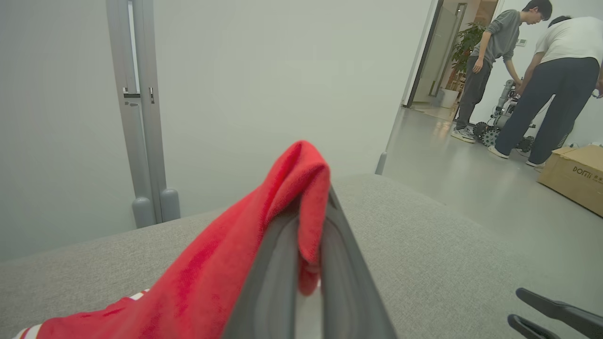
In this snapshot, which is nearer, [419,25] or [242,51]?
[242,51]

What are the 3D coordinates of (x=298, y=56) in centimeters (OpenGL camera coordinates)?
(-1.5, 30.9, -68.0)

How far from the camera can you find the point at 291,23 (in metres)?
0.627

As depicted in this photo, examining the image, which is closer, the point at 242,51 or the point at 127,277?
the point at 127,277

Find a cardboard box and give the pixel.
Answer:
[572, 181]

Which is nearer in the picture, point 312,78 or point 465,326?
point 465,326

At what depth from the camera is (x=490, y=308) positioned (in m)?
0.284

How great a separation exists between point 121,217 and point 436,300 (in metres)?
0.677

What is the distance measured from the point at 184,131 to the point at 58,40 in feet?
0.915

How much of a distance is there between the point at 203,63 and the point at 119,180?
33.8cm

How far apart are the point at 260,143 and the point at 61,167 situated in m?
0.463

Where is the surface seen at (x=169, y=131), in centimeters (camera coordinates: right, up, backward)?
(-32.9, 7.1, -55.7)

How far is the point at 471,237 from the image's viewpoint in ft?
1.420

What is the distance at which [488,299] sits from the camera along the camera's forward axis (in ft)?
0.976

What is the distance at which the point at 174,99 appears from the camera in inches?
21.13

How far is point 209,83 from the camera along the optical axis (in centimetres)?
56.8

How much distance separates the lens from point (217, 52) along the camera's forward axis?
552mm

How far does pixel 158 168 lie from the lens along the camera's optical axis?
1.884 feet
